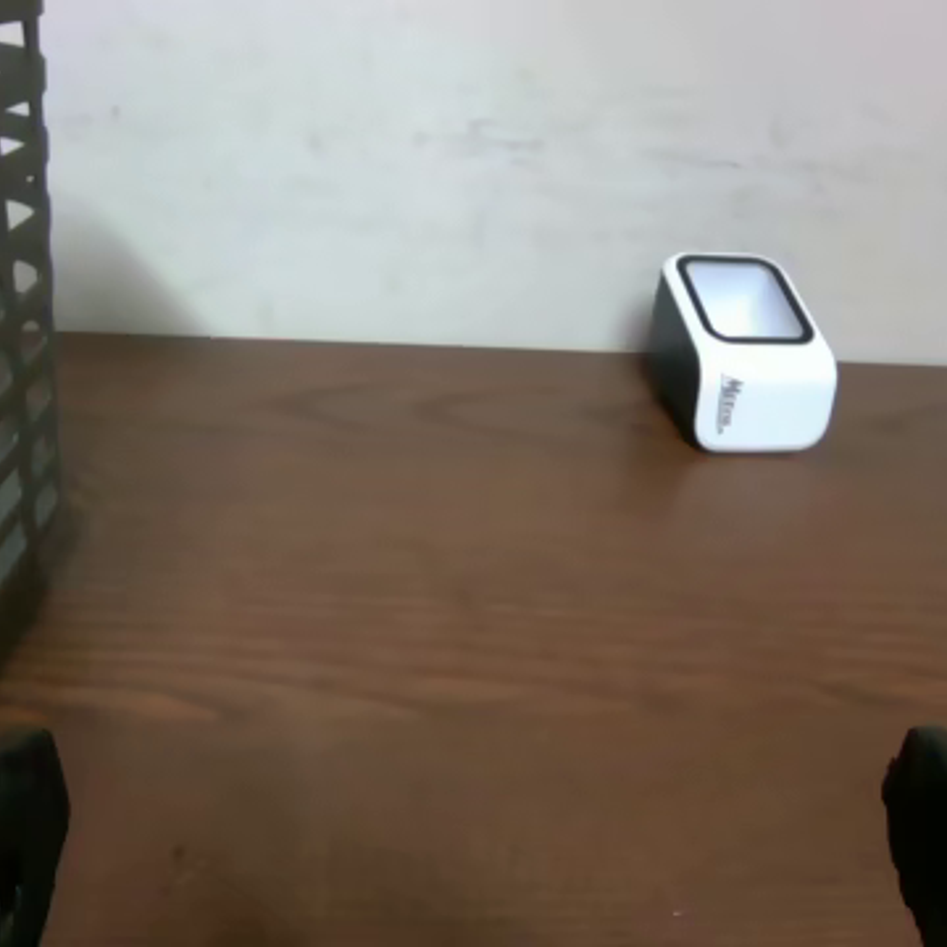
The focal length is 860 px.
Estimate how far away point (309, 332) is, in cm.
60.1
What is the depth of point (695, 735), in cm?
32.3
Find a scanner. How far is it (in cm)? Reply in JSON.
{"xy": [748, 353], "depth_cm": 49.3}
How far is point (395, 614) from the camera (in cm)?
36.7
